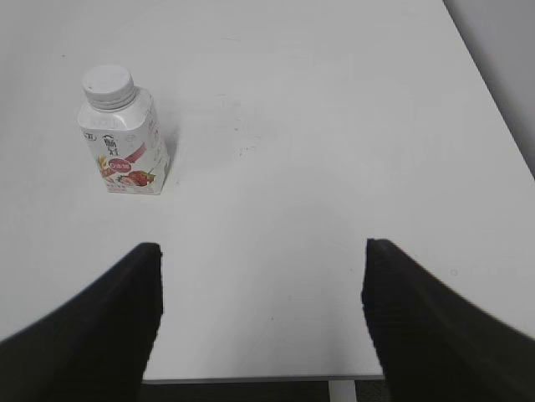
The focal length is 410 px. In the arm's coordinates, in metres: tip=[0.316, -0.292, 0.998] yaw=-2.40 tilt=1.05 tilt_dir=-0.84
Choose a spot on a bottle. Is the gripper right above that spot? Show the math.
Bottle: pixel (123, 144)
Spot straight below the gripper: (258, 400)
Gap right in the image ~ -0.117 m
Gap up in the image ~ 0.190 m
Image right, in the arm's axes = (cos(yaw), sin(yaw)) = (cos(-2.40), sin(-2.40)) = (-0.737, -0.675)
Image up, in the arm's axes = (-sin(yaw), cos(yaw)) = (0.675, -0.737)
Move = gap right * image right + gap up * image up = -0.117 * (-0.737, -0.675) + 0.190 * (0.675, -0.737) = (0.214, -0.061) m
New position = tip + move = (0.316, -0.292) + (0.214, -0.061) = (0.530, -0.353) m
Distance to move = sqrt(0.214**2 + (-0.061)**2) = 0.223 m
Lined up (within 0.02 m)? 0.223 >= 0.02, so no
